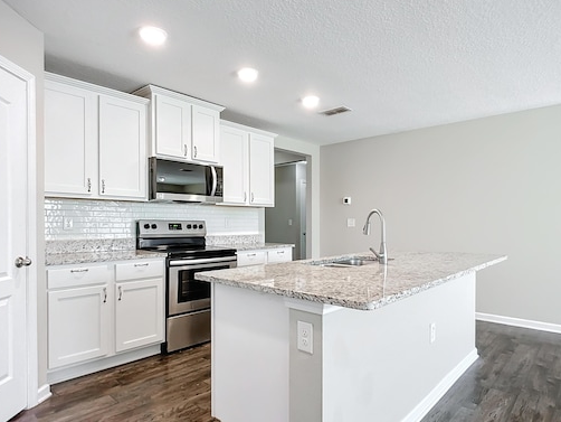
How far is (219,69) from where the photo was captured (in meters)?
2.94

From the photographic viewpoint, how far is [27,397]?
2247mm

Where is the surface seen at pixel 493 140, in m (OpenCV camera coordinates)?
(2.43, -0.80, 4.02)

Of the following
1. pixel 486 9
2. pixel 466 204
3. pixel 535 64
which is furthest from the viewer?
pixel 466 204

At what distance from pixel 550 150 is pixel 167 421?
419 centimetres

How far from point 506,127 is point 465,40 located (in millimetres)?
2043

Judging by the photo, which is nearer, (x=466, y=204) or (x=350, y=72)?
(x=350, y=72)

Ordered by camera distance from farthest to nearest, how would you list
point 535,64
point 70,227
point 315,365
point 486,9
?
1. point 70,227
2. point 535,64
3. point 486,9
4. point 315,365

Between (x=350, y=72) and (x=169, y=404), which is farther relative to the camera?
(x=350, y=72)

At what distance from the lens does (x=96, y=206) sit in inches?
134

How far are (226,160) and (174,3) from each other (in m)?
2.06

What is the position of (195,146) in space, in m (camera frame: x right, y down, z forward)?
(-0.82, -0.62, 3.61)

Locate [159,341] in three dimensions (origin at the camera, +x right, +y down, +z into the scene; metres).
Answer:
(-1.02, 1.11, 3.12)

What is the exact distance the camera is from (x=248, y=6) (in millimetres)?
2083

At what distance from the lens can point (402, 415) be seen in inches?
74.4

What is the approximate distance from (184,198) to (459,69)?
2628 millimetres

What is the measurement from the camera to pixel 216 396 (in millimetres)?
1895

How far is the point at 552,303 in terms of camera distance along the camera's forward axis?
358cm

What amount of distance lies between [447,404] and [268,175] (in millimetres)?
3125

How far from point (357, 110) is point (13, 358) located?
11.4ft

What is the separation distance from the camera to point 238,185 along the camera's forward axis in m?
4.21

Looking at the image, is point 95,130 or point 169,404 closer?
point 169,404

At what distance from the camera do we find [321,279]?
1.64 meters
